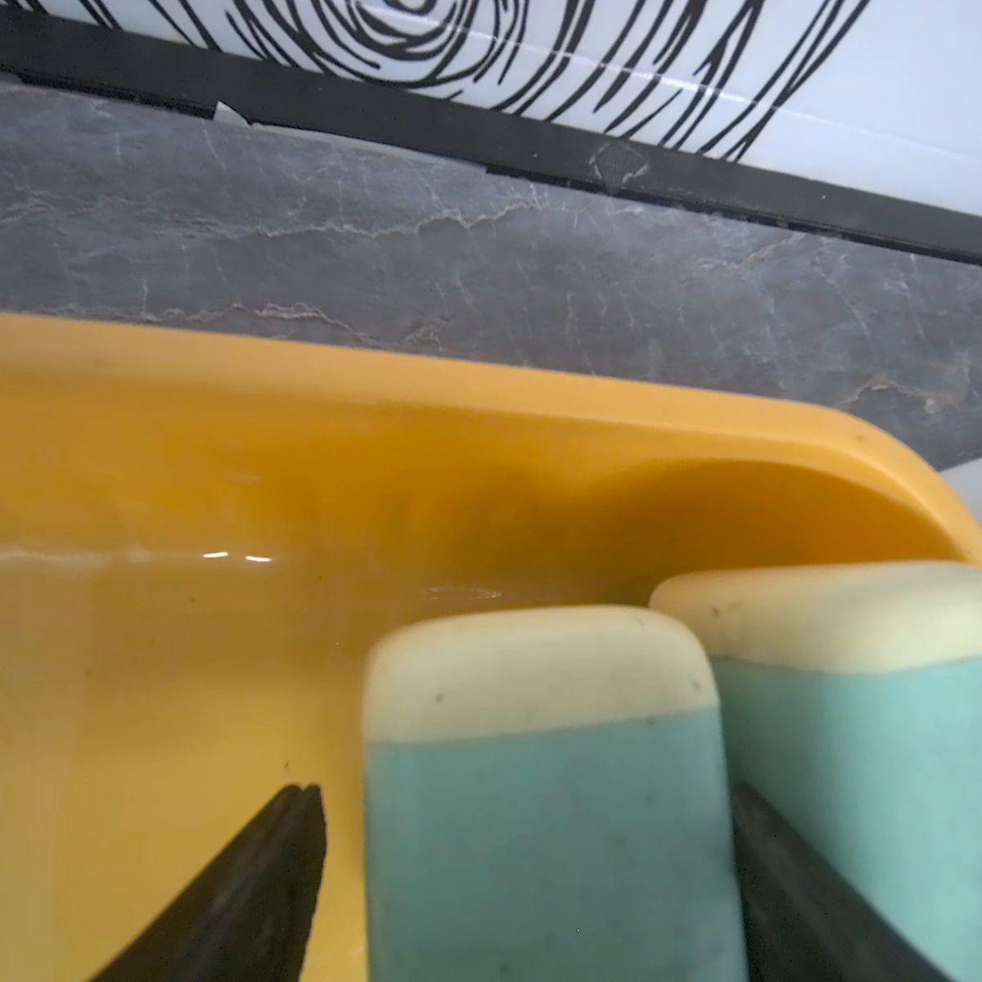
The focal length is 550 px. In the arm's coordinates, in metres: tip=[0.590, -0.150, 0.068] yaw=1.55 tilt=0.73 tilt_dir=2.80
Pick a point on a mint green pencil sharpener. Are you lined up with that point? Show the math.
Mint green pencil sharpener: at (548, 817)
Where the gripper would land if lowered straight down: (511, 806)
Offset right in the image: about -0.002 m
Offset up in the image: about 0.006 m (measured in the arm's xy plane; from this camera angle, the point appears below the landing spot)
Image right, in the arm's axes = (cos(yaw), sin(yaw)) = (cos(1.55), sin(1.55)) = (0.021, 1.000)
Image up, in the arm's axes = (-sin(yaw), cos(yaw)) = (-1.000, 0.021)
Move = offset right * image right + offset up * image up = -0.002 * (0.021, 1.000) + 0.006 * (-1.000, 0.021) = (-0.006, -0.002) m
Goal = tip + move = (0.590, -0.150) + (-0.006, -0.002) = (0.584, -0.152) m
Distance to move = sqrt((-0.006)^2 + (-0.002)^2) = 0.006 m
Lined up (within 0.02 m)? 0.006 < 0.02, so yes
